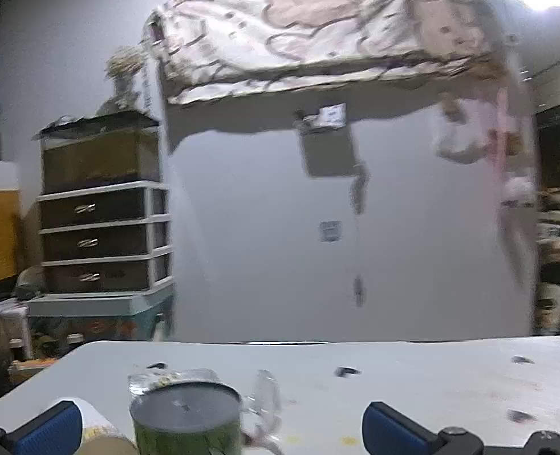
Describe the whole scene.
A white table fills the lower part of the view, with a green can-like container and some clear objects near the front. Behind it is a plain pale wall with a patterned cloth hanging across the top. A stack of dark drawers stands on the left, and there are cluttered shelves at the right edge.
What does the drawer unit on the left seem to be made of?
It seems to be made of plastic, with a pale frame and dark drawers.
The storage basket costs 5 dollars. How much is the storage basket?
5 dollars
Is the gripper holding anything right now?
The gripper doesn't appear to be holding anything, as its two blue-tipped fingers are spread apart.
is the spot at pixel (236, 142) nearer to camera compared to the spot near (188, 451)
Answer yes or no.
no
Along the viewing direction, how far away is the spot at pixel (133, 373)? Reply in plain English.
The z-distance from the camera to the spot at pixel (133, 373) is 50.6 centimeters.
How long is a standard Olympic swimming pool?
An Olympic swimming pool is 50 metres long.
